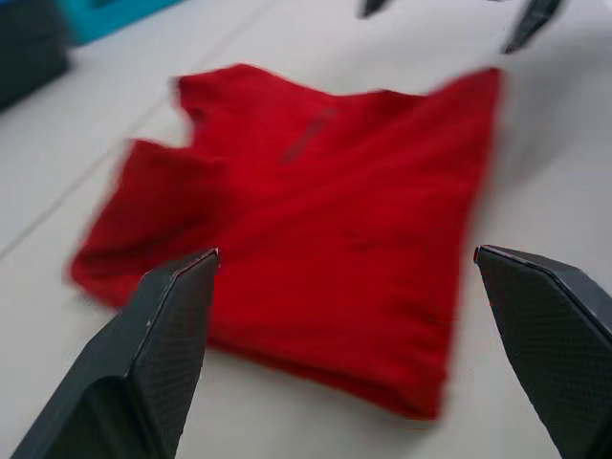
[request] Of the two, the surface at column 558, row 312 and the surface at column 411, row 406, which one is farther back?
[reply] surface at column 411, row 406
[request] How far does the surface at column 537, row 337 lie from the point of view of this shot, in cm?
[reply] 7.5
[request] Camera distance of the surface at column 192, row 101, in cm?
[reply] 30.8
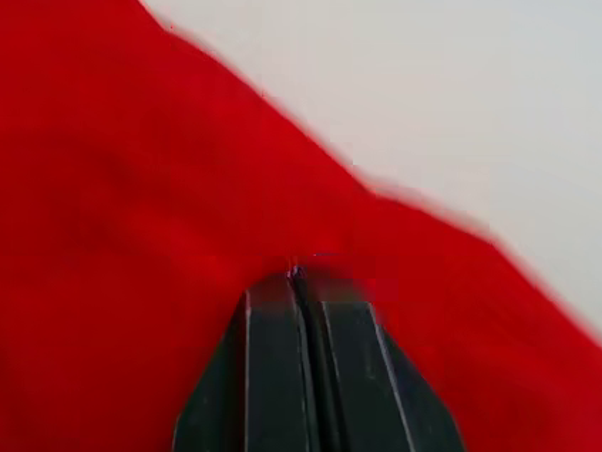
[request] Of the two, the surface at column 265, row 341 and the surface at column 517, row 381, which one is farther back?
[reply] surface at column 517, row 381
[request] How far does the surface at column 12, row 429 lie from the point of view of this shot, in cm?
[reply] 7.6
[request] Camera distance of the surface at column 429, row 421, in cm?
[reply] 6.1
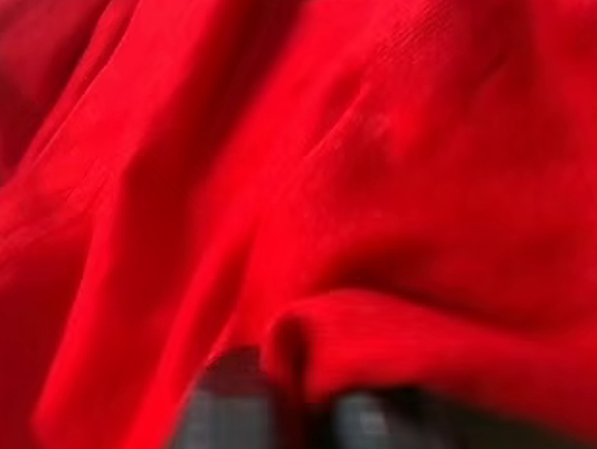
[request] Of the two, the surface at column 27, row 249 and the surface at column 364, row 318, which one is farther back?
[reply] surface at column 27, row 249
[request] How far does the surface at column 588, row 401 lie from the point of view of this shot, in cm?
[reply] 7.3
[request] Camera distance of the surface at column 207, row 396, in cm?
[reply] 7.1
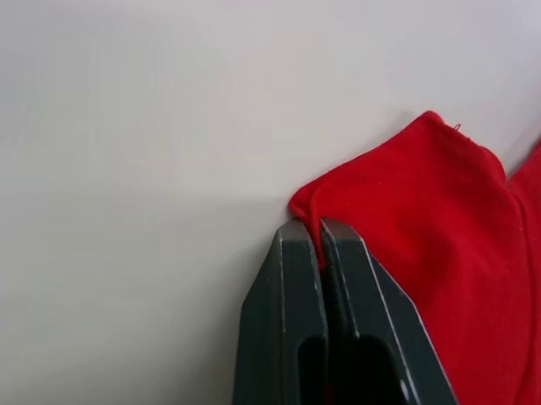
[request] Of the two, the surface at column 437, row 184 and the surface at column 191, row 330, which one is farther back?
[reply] surface at column 437, row 184
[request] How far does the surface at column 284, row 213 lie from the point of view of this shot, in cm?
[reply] 10.2
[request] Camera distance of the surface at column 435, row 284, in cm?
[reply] 9.9
